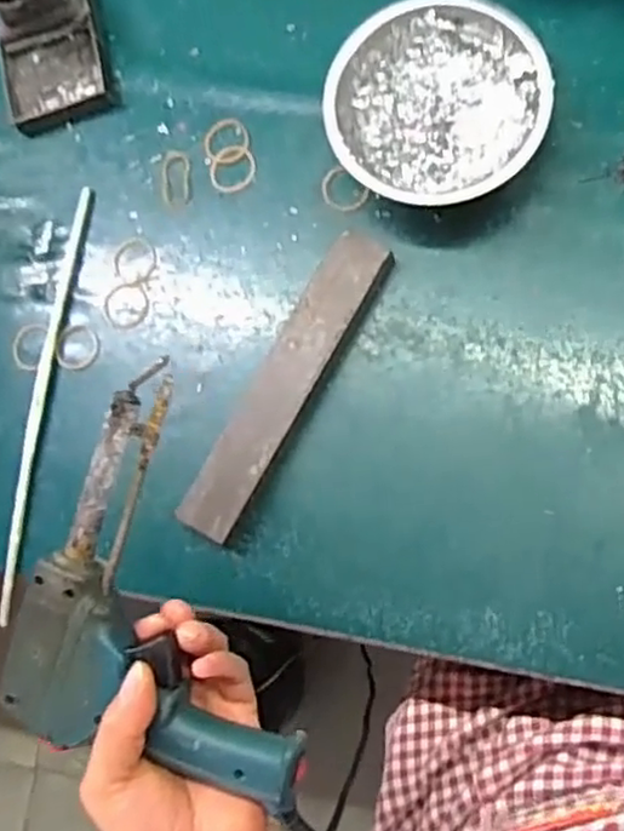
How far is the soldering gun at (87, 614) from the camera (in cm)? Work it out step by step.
Edge pixels: (129, 383), (289, 820)
True size ≈ 21.9 cm
Size in pixels = √((289 - 129)² + (820 - 383)²) = 465 px
Focal length ≈ 780 px
Depth = focal length · true size / size in pixels = 780 · 21.9 / 465 = 36.7 cm
